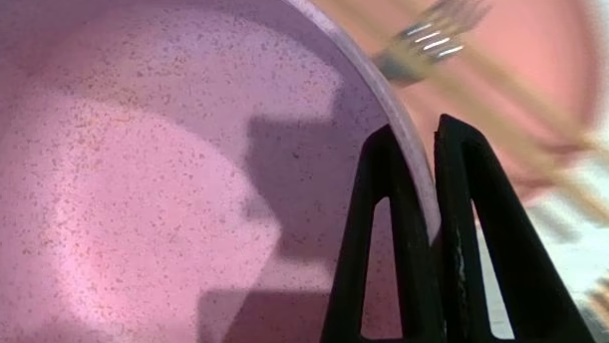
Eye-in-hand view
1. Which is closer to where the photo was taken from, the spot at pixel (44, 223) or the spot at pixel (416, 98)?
the spot at pixel (44, 223)
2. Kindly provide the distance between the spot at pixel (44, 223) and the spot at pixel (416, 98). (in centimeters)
21.3 cm
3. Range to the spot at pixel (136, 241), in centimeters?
18.0 cm
